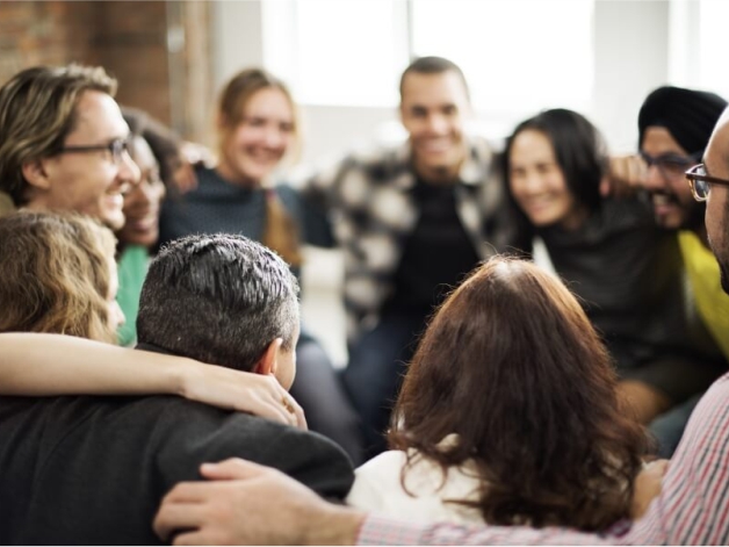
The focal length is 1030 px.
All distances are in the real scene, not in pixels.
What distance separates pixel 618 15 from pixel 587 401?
3.43 metres

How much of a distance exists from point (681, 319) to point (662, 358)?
13 centimetres

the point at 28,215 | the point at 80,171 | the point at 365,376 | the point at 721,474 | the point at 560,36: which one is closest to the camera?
the point at 721,474

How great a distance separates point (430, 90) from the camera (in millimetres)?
3175

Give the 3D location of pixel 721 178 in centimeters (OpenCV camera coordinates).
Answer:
(56, -15, 161)

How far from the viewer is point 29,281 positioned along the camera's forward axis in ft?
5.91

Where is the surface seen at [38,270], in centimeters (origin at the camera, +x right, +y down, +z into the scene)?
(-57, -1, 180)

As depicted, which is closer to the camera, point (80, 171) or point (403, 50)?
point (80, 171)

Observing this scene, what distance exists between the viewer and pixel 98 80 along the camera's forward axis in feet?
8.89

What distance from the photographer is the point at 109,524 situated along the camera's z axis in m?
1.42

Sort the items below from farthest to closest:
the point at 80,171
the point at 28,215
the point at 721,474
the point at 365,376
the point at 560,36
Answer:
the point at 560,36 > the point at 365,376 > the point at 80,171 > the point at 28,215 > the point at 721,474

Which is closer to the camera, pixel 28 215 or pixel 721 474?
pixel 721 474

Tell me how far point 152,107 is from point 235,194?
7.20ft

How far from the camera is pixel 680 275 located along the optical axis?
9.57 feet

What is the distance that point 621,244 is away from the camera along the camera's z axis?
293 cm

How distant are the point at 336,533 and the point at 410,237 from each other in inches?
76.3

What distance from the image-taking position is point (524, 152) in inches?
117

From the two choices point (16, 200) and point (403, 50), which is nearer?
point (16, 200)

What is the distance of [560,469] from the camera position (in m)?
1.42

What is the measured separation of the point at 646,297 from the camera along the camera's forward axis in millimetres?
2907

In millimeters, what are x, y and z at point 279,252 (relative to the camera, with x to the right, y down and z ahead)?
(-273, -67, 3276)

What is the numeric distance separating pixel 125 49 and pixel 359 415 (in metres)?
3.00

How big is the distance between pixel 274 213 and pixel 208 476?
6.48 ft
